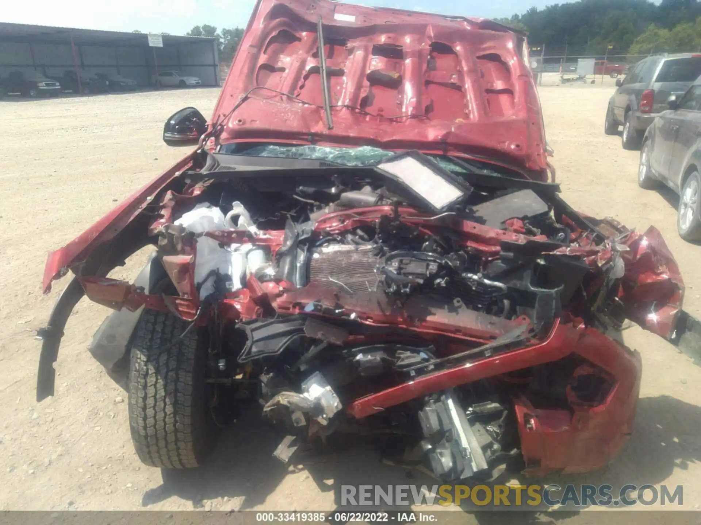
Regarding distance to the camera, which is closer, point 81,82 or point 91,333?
point 91,333

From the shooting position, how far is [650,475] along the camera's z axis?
9.00 feet

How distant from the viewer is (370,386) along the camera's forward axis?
95.2 inches

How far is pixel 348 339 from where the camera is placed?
2248 mm

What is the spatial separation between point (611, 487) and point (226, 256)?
2.27 meters

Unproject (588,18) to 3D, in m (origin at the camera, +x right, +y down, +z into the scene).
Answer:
(31.37, -32.24, 69.81)

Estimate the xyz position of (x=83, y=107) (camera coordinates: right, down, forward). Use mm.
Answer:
(-9971, -5786, 19734)

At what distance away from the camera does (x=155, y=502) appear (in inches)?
102

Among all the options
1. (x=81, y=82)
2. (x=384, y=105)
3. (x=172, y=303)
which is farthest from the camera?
(x=81, y=82)

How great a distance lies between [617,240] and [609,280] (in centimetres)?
29

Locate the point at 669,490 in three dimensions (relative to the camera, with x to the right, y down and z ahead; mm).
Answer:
(1602, 1147, 2658)

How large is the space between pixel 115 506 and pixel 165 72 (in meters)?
36.2

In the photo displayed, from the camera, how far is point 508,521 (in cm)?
248

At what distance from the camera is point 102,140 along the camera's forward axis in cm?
1173

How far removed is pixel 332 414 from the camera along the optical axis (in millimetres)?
2189

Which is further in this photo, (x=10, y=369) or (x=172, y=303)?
(x=10, y=369)

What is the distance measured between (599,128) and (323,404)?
13164mm

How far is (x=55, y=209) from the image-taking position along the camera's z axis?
21.8 ft

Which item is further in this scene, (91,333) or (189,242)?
(91,333)

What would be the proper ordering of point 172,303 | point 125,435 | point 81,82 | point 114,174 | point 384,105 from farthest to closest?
1. point 81,82
2. point 114,174
3. point 384,105
4. point 125,435
5. point 172,303

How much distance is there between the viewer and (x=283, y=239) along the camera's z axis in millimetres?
2588

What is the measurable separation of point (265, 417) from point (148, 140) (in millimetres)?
10377

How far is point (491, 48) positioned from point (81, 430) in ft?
12.8
